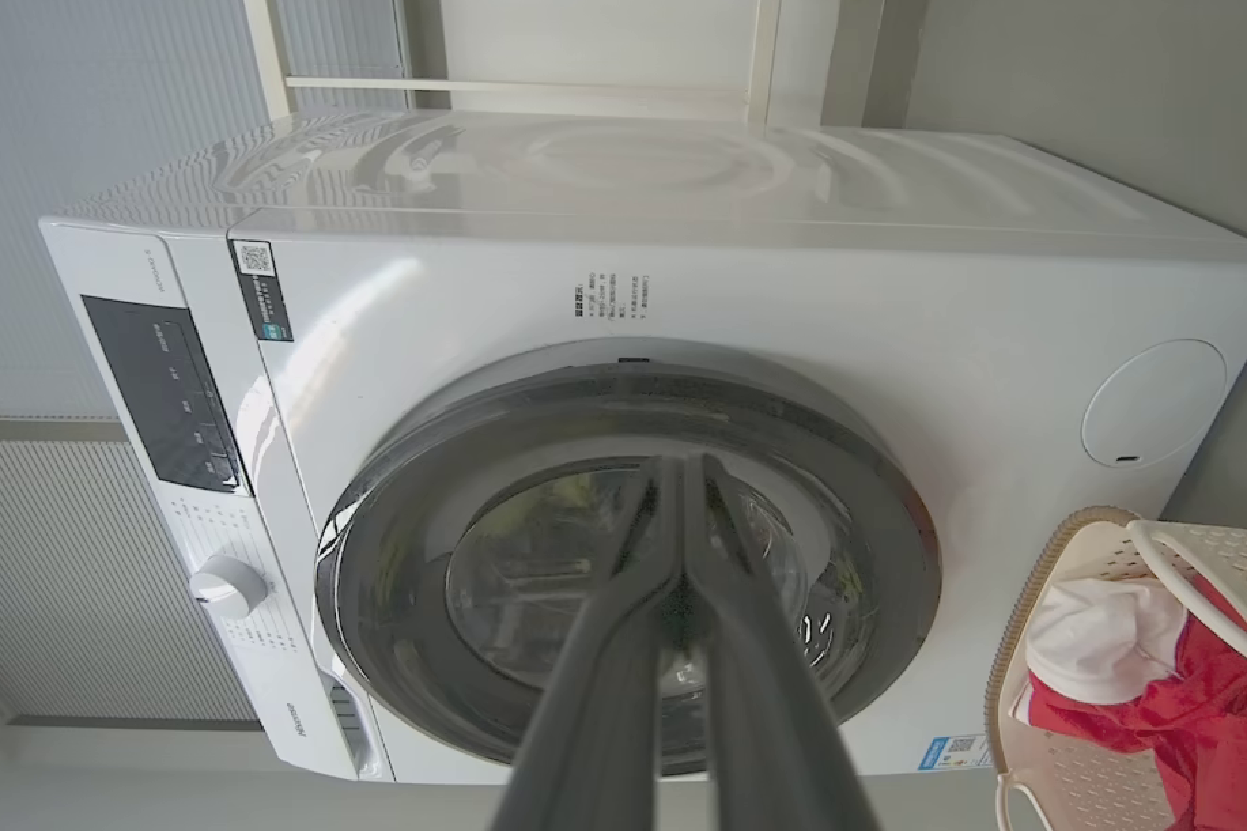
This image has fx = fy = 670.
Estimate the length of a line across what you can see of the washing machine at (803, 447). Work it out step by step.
Real size: about 74.6 cm
Opposite edges: (136, 447), (1196, 447)
Apparent size = 1196 - 136 = 1060 px
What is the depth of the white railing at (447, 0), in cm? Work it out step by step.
Real size: about 72.2 cm
Opposite edges: (244, 0), (779, 0)
Apparent size = 779 - 244 = 535 px
Distance = focal length * real size / apparent size = 670 * 72.2 / 535 = 90.4 cm
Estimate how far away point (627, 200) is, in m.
0.441
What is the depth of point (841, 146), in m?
0.609
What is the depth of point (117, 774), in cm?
153.2
